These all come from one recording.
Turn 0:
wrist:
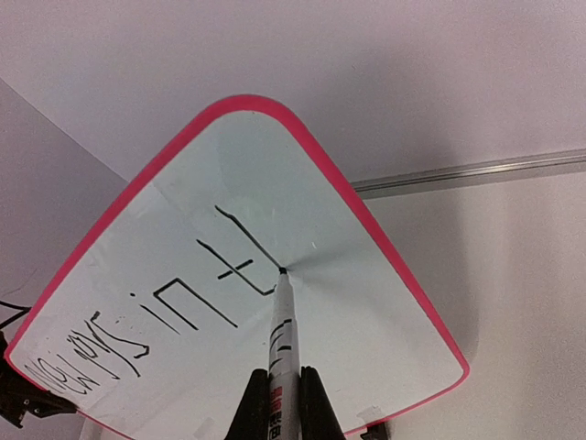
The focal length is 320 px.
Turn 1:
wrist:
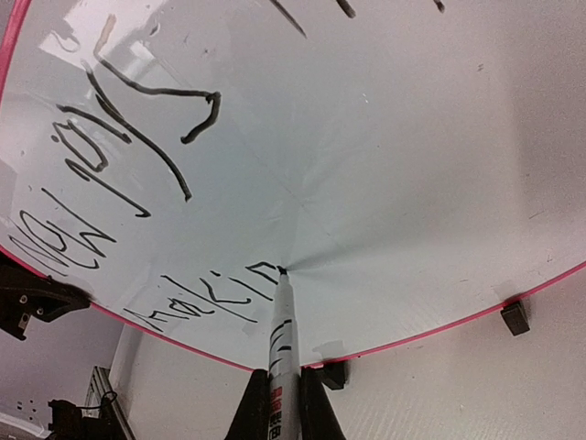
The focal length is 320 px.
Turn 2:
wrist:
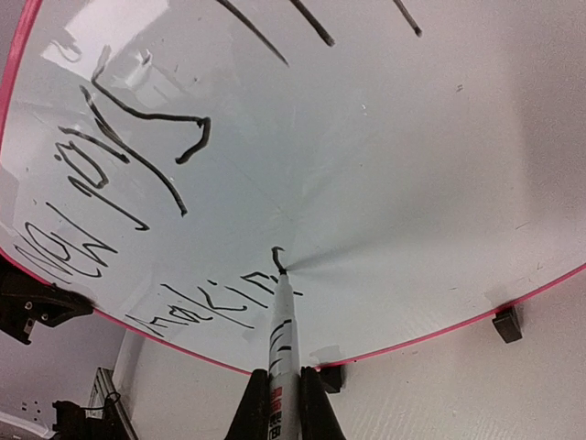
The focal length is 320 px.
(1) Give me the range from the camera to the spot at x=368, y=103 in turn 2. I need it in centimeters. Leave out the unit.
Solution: 8.3
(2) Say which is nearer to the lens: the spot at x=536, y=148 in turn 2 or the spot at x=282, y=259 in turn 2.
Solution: spot at x=536, y=148 in turn 2
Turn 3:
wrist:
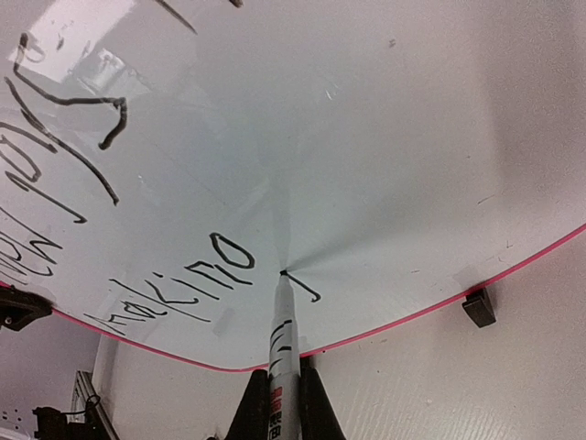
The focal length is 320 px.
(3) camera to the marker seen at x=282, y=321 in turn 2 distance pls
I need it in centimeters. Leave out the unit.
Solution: 11.2
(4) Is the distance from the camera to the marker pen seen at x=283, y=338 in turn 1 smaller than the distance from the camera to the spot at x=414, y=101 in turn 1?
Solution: no
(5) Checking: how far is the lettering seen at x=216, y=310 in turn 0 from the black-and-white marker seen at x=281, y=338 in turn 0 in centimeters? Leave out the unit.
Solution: 6.7
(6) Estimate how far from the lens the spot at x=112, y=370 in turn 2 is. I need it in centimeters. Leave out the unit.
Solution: 65.4
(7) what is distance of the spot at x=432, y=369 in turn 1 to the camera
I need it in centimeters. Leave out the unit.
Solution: 20.5
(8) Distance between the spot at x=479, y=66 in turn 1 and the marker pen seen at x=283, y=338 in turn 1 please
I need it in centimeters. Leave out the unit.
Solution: 10.6
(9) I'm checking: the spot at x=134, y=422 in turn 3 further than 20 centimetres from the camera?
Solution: yes
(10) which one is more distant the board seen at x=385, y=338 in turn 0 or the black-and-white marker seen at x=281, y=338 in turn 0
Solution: board
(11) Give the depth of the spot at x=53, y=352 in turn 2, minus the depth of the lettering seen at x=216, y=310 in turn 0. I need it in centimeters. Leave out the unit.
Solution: 39.7
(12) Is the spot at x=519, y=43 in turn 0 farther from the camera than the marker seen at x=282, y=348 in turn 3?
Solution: yes
